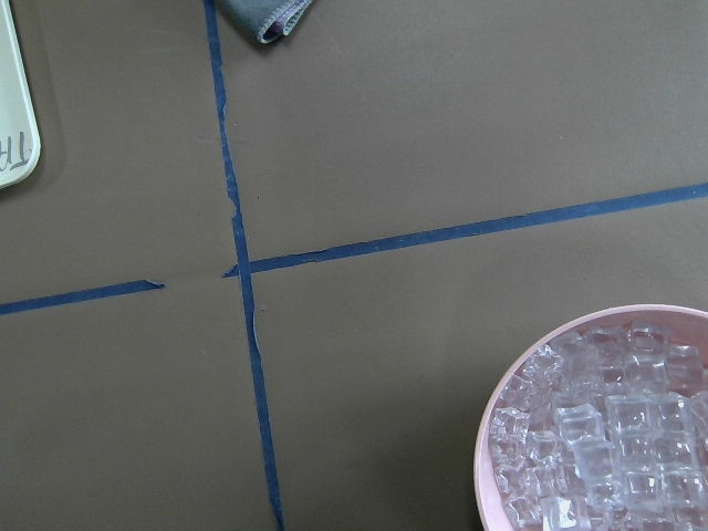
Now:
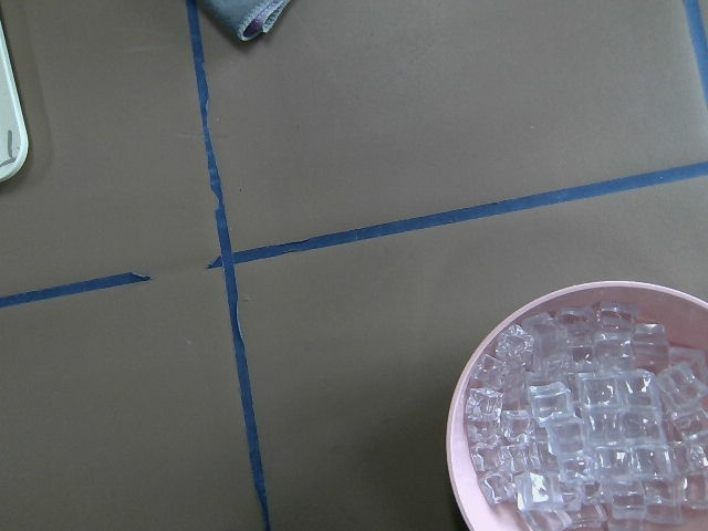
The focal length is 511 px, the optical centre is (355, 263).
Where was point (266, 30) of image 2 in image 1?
[286, 33]
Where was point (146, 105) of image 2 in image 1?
[162, 108]
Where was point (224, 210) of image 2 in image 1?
[241, 218]
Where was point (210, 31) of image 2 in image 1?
[229, 33]
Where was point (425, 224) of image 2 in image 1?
[448, 235]
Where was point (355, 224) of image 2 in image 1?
[376, 234]
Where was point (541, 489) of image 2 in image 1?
[568, 514]
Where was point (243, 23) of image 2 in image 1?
[264, 26]
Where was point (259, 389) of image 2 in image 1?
[275, 402]
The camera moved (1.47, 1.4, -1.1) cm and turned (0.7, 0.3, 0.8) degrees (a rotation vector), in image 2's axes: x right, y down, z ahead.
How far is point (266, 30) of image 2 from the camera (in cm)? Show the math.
In image 1: (286, 33)
Lens distortion: small
With the camera's turn undone = (286, 33) rotated by (-0.7, -0.3, -0.8) degrees = (281, 41)
Parallax in x = 281 - 266 = 15 px
Pixels from centre = 281 - 355 = -74 px
Depth = (focal length × move right - pixels from centre × move ahead) / parallax = (511 × 1.47 - (-74) × (-1.1)) / 15 = (751.17 - 81.4) / 15 = 669.77 / 15 = 44.7 cm
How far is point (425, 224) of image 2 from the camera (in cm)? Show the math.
In image 1: (448, 235)
Lens distortion: small
With the camera's turn undone = (448, 235) rotated by (-0.7, -0.3, -0.8) degrees = (445, 240)
Parallax in x = 445 - 425 = 20 px
Pixels from centre = 445 - 355 = 90 px
Depth = (focal length × move right - pixels from centre × move ahead) / parallax = (511 × 1.47 - 90 × (-1.1)) / 20 = (751.17 - (-99)) / 20 = 850.17 / 20 = 42.5 cm
